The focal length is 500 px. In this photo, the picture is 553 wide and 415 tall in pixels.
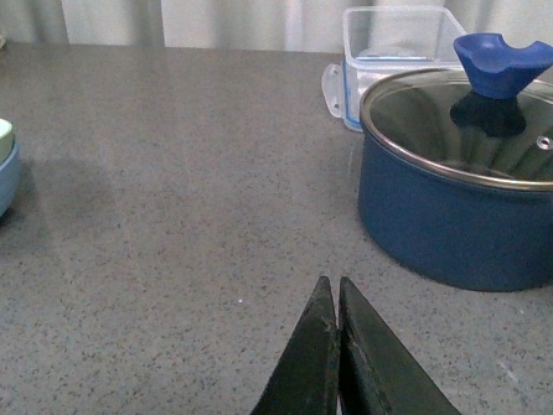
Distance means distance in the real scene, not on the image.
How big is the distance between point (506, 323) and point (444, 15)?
47.1cm

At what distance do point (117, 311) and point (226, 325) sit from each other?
7.0 centimetres

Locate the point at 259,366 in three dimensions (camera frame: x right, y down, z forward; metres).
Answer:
(-0.009, 0.088, 0.279)

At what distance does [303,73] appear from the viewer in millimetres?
646

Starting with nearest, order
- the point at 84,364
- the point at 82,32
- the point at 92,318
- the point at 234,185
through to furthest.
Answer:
the point at 84,364 → the point at 92,318 → the point at 234,185 → the point at 82,32

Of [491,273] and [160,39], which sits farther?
[160,39]

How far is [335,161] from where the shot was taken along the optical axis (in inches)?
18.17

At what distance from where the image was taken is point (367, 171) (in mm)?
345

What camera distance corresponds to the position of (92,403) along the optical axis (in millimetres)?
261

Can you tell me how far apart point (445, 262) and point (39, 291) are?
0.263 meters

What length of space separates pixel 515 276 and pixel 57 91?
1.795ft

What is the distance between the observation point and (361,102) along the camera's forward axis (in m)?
0.346

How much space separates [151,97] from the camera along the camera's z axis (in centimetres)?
58.6

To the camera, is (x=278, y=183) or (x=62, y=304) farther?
(x=278, y=183)

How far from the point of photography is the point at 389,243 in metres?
0.340

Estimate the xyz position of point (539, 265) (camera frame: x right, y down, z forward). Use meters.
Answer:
(0.164, 0.036, 0.306)

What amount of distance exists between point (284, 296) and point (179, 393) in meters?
0.089

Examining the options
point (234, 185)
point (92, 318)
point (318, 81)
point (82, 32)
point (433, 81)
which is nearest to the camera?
point (92, 318)

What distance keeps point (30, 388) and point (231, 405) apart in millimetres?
108

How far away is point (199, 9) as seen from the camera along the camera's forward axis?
27.52 inches

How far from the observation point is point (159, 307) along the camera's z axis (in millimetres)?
313

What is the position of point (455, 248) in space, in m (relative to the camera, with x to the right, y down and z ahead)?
(0.110, 0.025, 0.305)

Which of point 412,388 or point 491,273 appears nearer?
point 412,388
